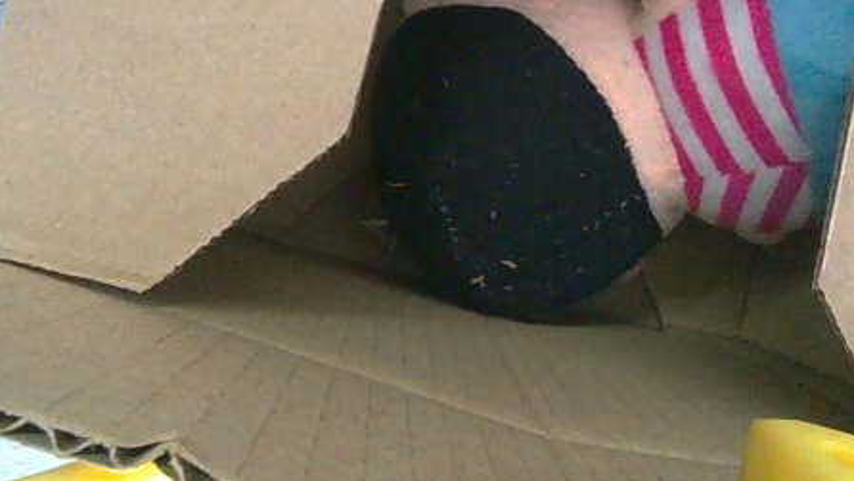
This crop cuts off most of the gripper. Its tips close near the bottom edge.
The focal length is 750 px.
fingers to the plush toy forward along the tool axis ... 131 millimeters
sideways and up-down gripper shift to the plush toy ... 25 millimeters to the right, 0 millimeters up
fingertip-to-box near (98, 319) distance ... 67 millimeters
